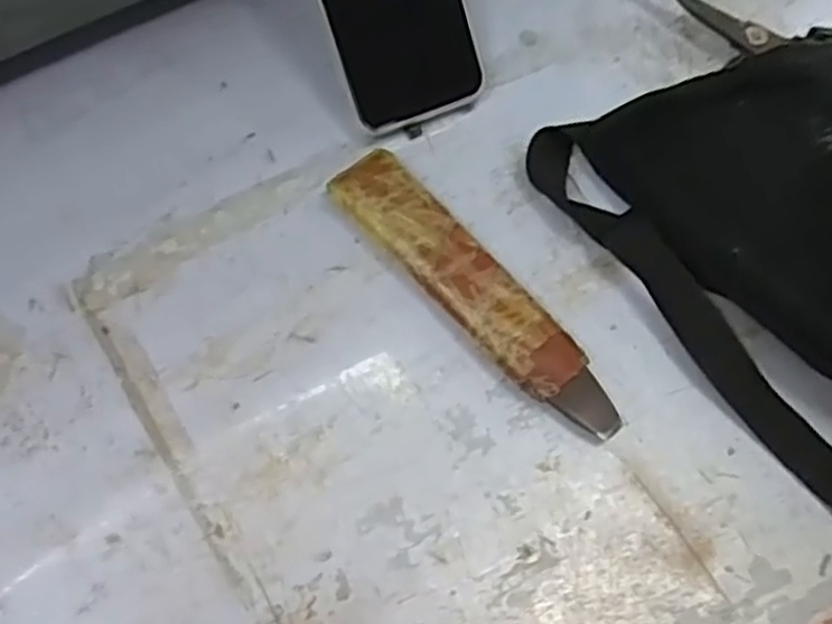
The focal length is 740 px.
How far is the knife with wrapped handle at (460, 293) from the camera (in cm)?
37.2
